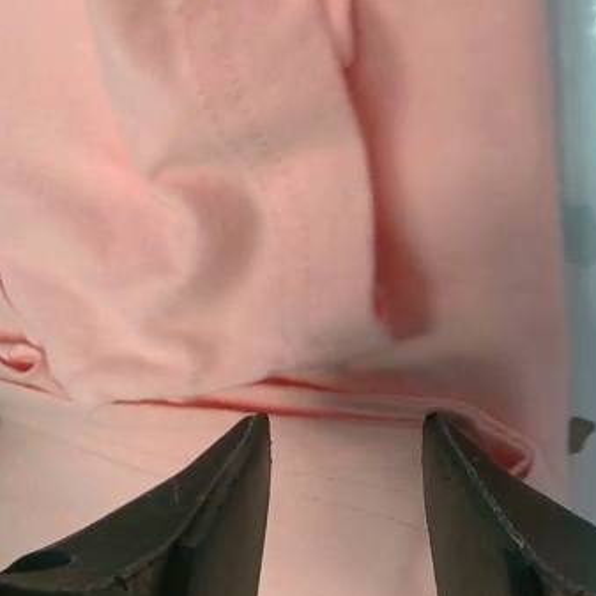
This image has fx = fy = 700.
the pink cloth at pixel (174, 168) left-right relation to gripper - left
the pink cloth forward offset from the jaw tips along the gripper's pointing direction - 32 mm
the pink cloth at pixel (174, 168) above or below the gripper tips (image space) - above
